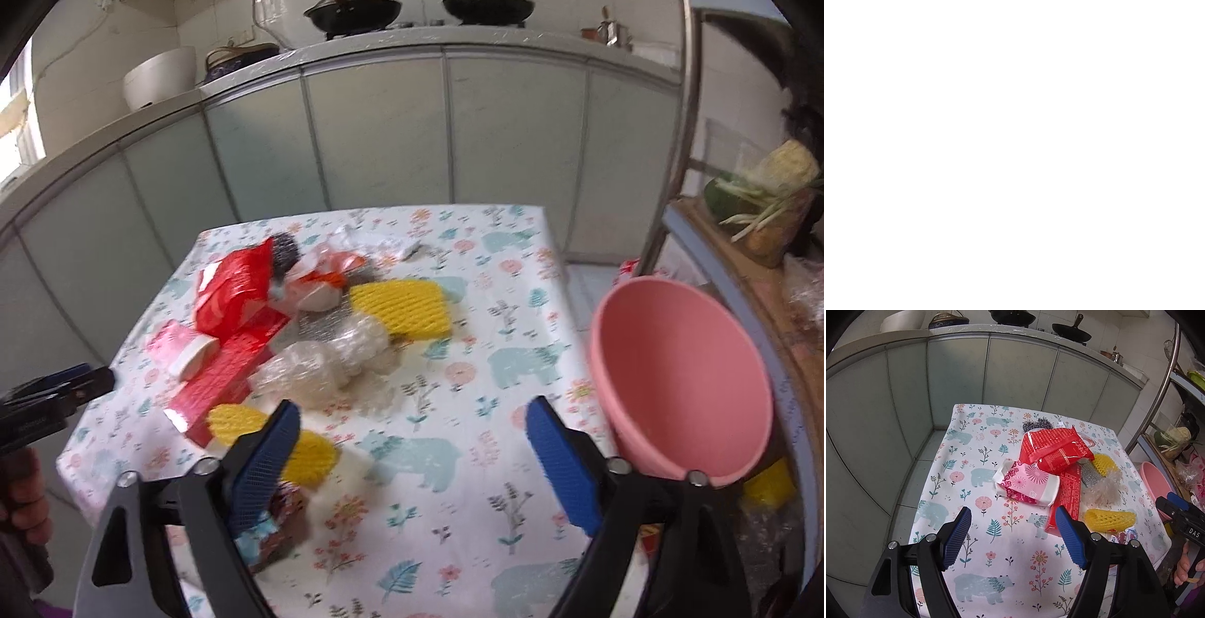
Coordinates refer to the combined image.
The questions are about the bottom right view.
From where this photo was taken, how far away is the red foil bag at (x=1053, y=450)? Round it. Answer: Around 21 cm.
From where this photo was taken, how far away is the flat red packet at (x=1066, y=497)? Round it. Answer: Around 20 cm.
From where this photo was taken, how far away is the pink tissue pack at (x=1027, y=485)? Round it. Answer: Around 18 cm.
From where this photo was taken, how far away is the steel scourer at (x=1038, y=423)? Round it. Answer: Around 29 cm.
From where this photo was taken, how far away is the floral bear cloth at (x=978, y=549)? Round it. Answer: Around 15 cm.
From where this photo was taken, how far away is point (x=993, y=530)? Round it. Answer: Around 17 cm.
